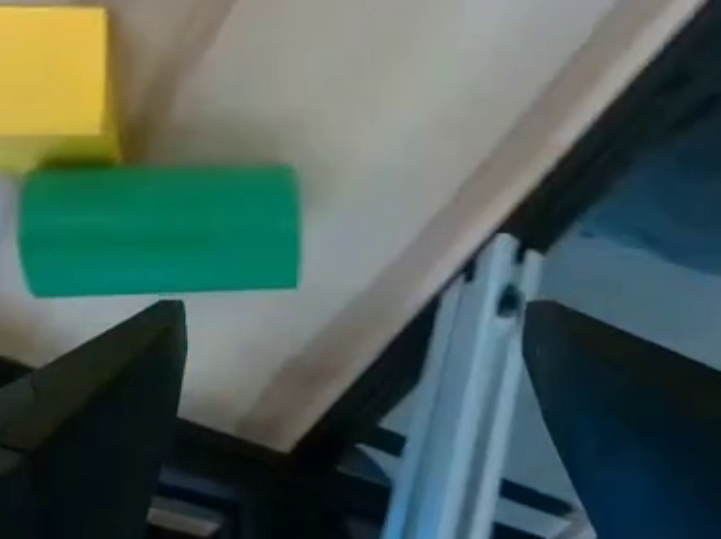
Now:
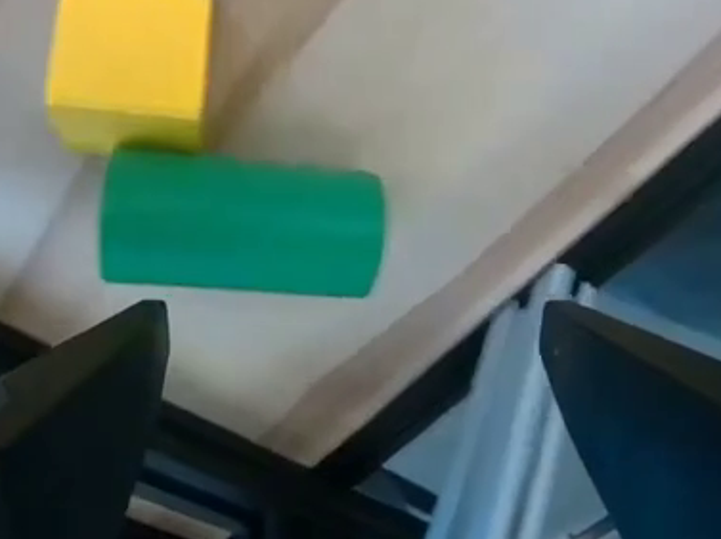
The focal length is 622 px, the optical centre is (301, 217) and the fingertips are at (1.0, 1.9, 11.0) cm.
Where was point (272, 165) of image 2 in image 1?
[187, 169]
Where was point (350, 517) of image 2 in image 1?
[330, 497]
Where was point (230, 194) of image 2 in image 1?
[142, 202]
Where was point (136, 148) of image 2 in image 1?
[53, 165]
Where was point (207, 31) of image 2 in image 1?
[104, 46]
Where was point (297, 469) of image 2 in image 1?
[274, 456]
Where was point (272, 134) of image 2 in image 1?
[192, 135]
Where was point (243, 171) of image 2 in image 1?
[157, 178]
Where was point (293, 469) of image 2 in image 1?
[270, 456]
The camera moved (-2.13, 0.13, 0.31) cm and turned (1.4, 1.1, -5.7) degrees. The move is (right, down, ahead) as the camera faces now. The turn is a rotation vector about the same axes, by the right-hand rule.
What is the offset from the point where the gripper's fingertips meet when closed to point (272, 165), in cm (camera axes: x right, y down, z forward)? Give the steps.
Match in image 1: (187, 169)
Lens distortion: small
With the camera's turn undone = (187, 169) rotated by (-1.4, -1.1, 5.7) degrees = (179, 172)
Parallax in x = 179 - 272 = -93 px
Pixels from centre = 179 - 301 = -122 px
Depth = (focal length · move right - pixels from centre · move ahead) / parallax = (622 · (-2.13) - (-122) · 0.31) / (-93) = (-1324.86 - (-37.82)) / (-93) = -1287.04 / (-93) = 13.8 cm
Right of the camera = (x - centre x) · depth / focal length = (272 - 301) · 13.8 / 622 = -0.6 cm
Down from the camera = (y - centre y) · depth / focal length = (165 - 217) · 13.8 / 622 = -1.2 cm
From the fingertips = (right, down, depth) - fingertips = (-0.6, -1.2, 13.8) - (1.0, 1.9, 11.0) = (-1.6, -3.1, 2.8) cm
Is that point where the fingertips would close? no
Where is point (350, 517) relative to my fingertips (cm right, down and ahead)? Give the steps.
Match in image 1: (330, 497)
Lens distortion: small
With the camera's turn undone = (330, 497) rotated by (-1.4, -1.1, 5.7) degrees = (289, 516)
Parallax in x = 289 - 350 = -61 px
Pixels from centre = 289 - 301 = -12 px
Depth = (focal length · move right - pixels from centre · move ahead) / parallax = (622 · (-2.13) - (-12) · 0.31) / (-61) = (-1324.86 - (-3.72)) / (-61) = -1321.14 / (-61) = 21.7 cm
Right of the camera = (x - centre x) · depth / focal length = (350 - 301) · 21.7 / 622 = 1.7 cm
Down from the camera = (y - centre y) · depth / focal length = (517 - 217) · 21.7 / 622 = 10.5 cm
From the fingertips = (right, down, depth) - fingertips = (1.7, 10.5, 21.7) - (1.0, 1.9, 11.0) = (0.7, 8.6, 10.7) cm
Is that point where the fingertips would close? no
